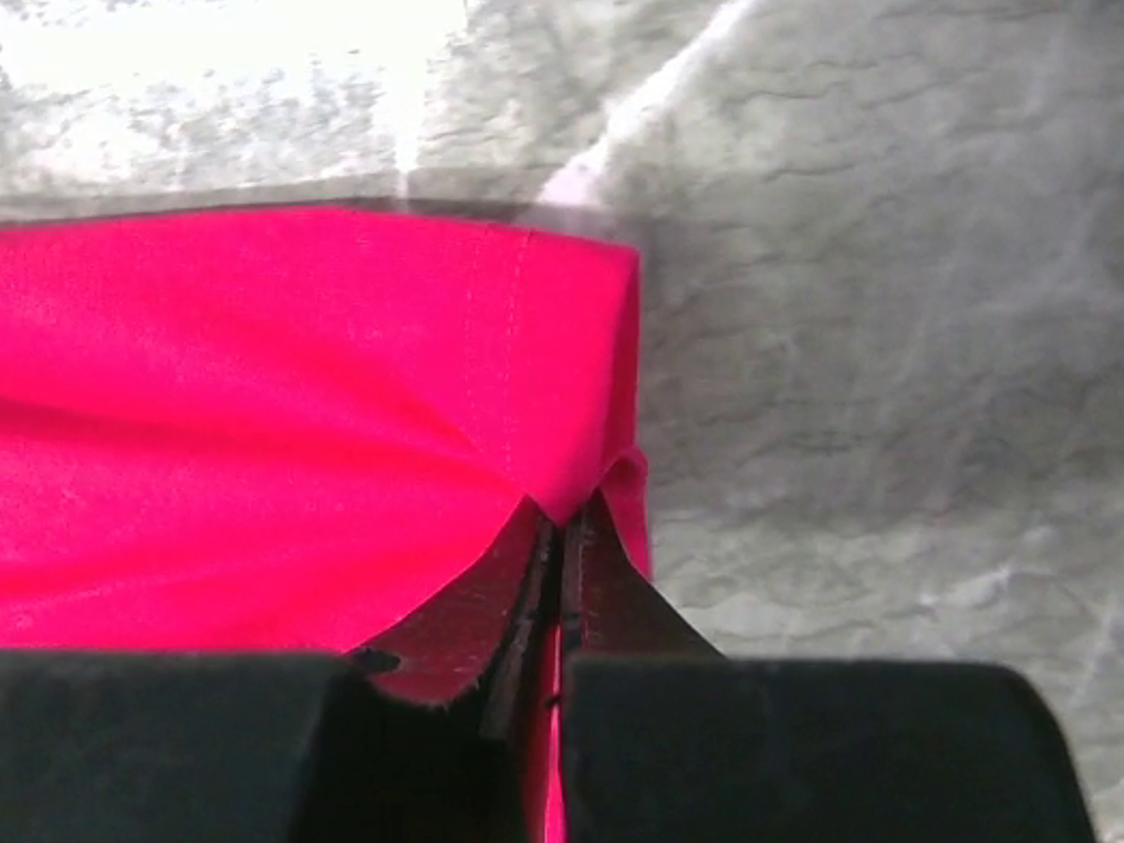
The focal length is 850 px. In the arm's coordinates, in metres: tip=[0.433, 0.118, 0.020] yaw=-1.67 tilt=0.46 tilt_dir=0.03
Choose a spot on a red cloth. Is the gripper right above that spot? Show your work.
Red cloth: pixel (224, 430)
Going straight down, the gripper lands at: (569, 488)
Gap right in the picture ≈ -0.061 m
Gap up in the picture ≈ 0.013 m
Picture right, in the arm's axes = (cos(yaw), sin(yaw)) = (cos(-1.67), sin(-1.67)) = (-0.099, -0.995)
Picture up, in the arm's axes = (-sin(yaw), cos(yaw)) = (0.995, -0.099)
Move = gap right × picture right + gap up × picture up = -0.061 × (-0.099, -0.995) + 0.013 × (0.995, -0.099) = (0.019, 0.059) m
Target = tip + move = (0.433, 0.118) + (0.019, 0.059) = (0.452, 0.177) m
Length of the move = √(0.019² + 0.059²) = 0.062 m
Lined up (within 0.02 m)? 0.062 ≥ 0.02, so no
